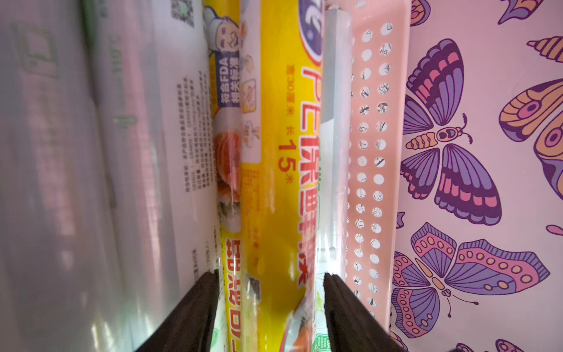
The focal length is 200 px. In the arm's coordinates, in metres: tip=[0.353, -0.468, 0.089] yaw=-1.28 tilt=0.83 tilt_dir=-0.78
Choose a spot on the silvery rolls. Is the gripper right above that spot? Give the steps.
Silvery rolls: at (61, 182)
Where the gripper would land: (272, 284)
Gap right in the picture ≈ -0.067 m
Gap up in the picture ≈ 0.051 m
Picture right, in the arm's axes = (cos(yaw), sin(yaw)) = (cos(-1.28), sin(-1.28)) = (0.287, -0.958)
Picture up, in the arm's axes = (-sin(yaw), cos(yaw)) = (0.958, 0.287)
Move = gap right × picture right + gap up × picture up = -0.067 × (0.287, -0.958) + 0.051 × (0.958, 0.287) = (0.030, 0.079) m
Target = tip + move = (0.353, -0.468) + (0.030, 0.079) = (0.383, -0.389) m
Length of the move = √(0.030² + 0.079²) = 0.085 m
Lined up (within 0.02 m)? 0.085 ≥ 0.02, so no
